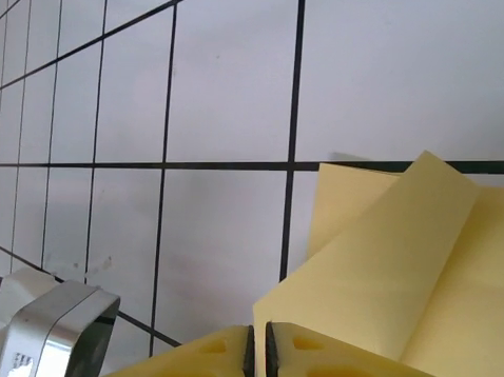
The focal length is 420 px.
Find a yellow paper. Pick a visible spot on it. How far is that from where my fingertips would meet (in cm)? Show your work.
Where the fingertips would meet: at (260, 345), depth ≈ 9.3 cm
Yellow paper: at (363, 290), depth ≈ 14.0 cm
Forward = object depth - fingertip depth = 14.0 - 9.3 = 4.7 cm
Right of the fingertips ≈ 3.5 cm
Down from the fingertips ≈ -0.1 cm
Total distance = sqrt(forward^2 + right^2 + down^2) = sqrt(4.7^2 + 3.5^2 + (-0.1)^2) = 5.9 cm
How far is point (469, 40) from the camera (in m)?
0.129
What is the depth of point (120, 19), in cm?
30.3
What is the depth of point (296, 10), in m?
0.181
